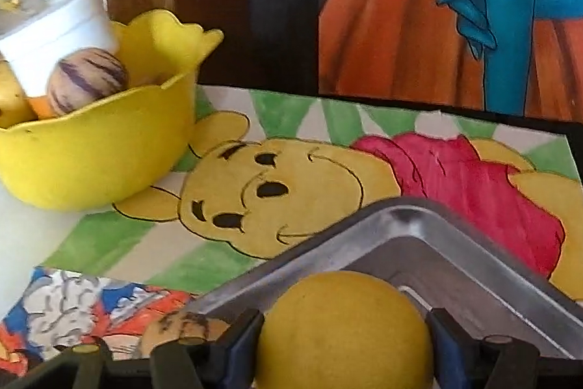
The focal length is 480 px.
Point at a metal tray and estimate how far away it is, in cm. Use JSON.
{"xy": [406, 242], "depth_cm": 28.7}
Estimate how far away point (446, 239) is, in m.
0.278
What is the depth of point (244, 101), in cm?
44.9
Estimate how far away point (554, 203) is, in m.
0.351
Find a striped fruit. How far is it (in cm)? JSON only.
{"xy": [92, 75], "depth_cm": 24.1}
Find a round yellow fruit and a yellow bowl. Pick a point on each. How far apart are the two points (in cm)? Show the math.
Round yellow fruit: at (345, 354), depth ~ 11.5 cm
Yellow bowl: at (92, 157), depth ~ 27.5 cm
Offset across the image ~ 17.3 cm
Depth offset = 27.5 - 11.5 = 16.0 cm
Straight-line distance = sqrt(offset across the image**2 + depth offset**2) = sqrt(17.3**2 + 16.0**2) = 23.6 cm
